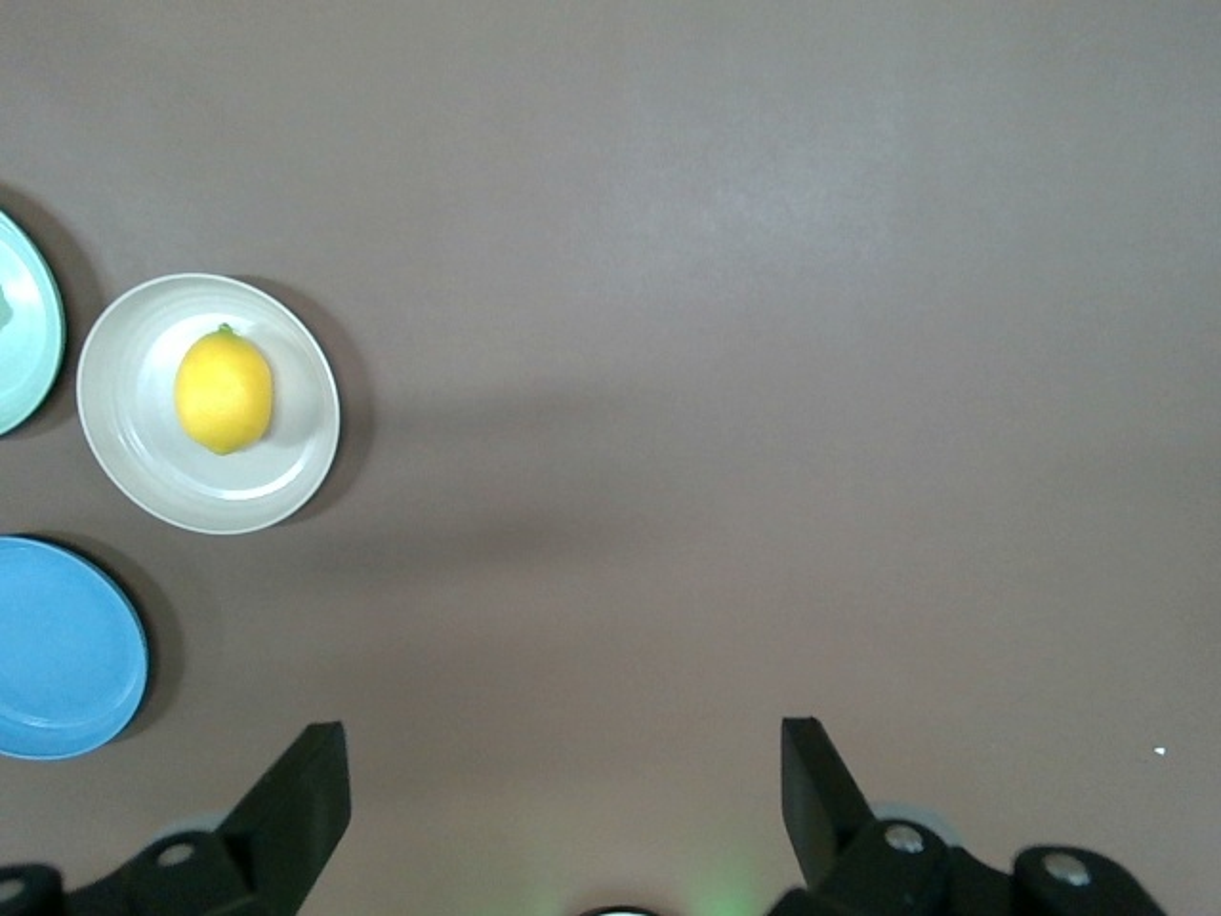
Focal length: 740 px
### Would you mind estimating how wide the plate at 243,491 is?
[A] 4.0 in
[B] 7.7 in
B

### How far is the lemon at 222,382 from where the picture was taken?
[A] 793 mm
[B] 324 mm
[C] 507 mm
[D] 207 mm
C

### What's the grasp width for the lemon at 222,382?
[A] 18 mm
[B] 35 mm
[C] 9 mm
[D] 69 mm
D

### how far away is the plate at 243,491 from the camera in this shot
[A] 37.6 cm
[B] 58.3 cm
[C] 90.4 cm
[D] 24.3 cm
B

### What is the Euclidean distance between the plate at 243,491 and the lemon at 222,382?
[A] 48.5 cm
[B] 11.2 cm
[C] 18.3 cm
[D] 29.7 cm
B

